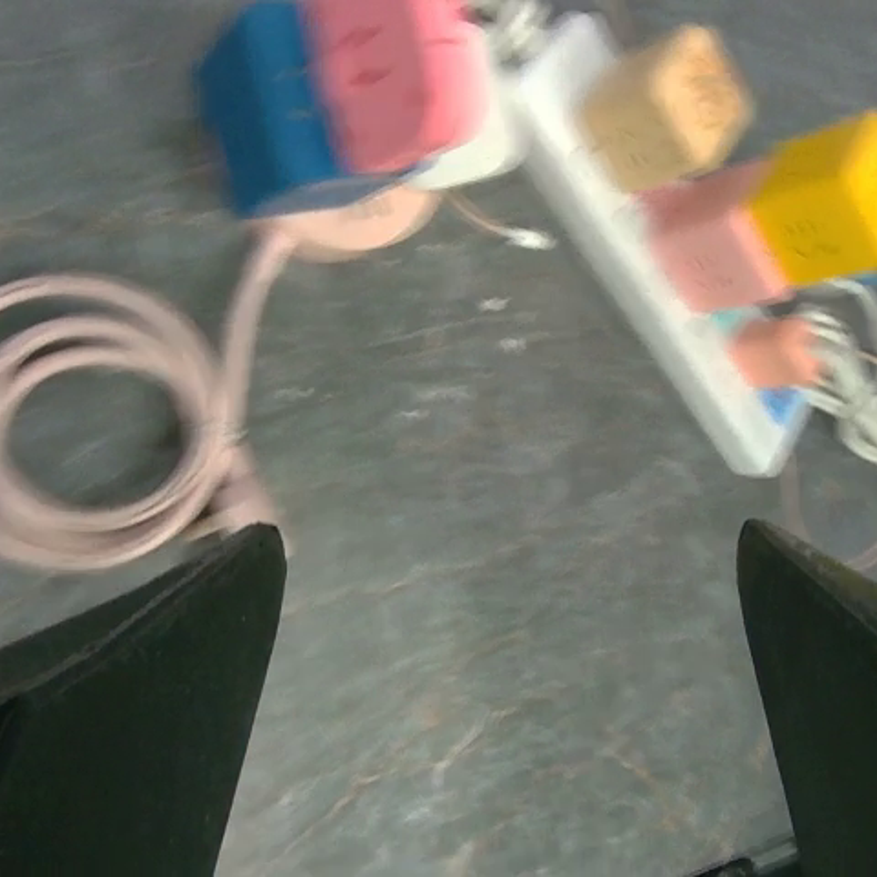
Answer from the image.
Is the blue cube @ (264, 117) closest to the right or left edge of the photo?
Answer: left
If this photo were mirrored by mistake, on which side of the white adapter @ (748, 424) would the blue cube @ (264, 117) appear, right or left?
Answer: right
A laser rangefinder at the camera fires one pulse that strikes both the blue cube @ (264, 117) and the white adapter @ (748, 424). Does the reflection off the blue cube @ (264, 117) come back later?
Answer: no
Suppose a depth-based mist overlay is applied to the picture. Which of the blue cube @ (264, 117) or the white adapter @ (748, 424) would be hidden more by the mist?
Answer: the white adapter
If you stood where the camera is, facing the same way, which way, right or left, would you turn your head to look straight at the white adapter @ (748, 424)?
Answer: right
